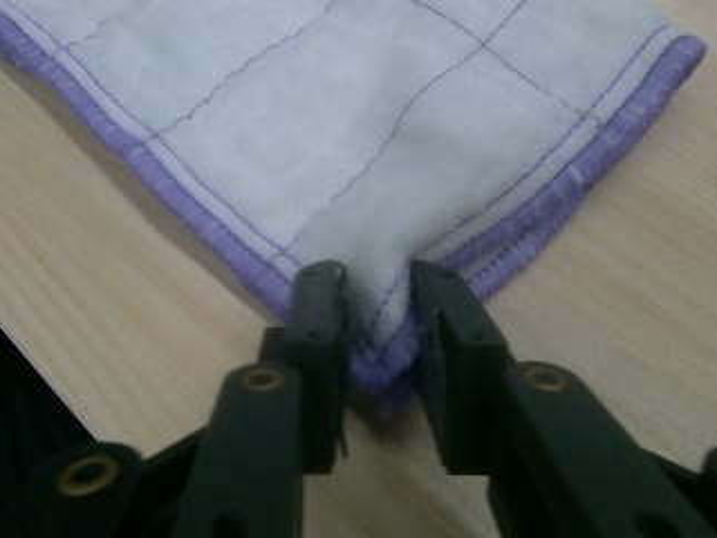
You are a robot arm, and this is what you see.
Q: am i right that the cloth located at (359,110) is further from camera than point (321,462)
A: yes
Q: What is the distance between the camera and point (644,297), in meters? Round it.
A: 0.12 m from the camera.
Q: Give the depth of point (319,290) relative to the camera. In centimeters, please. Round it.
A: The camera is 9 cm from point (319,290).
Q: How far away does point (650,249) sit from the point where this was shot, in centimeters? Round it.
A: Roughly 12 cm.
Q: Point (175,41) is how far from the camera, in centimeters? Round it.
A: Somewhere near 14 cm.
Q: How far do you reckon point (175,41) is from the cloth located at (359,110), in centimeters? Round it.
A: Around 6 cm, point to point.
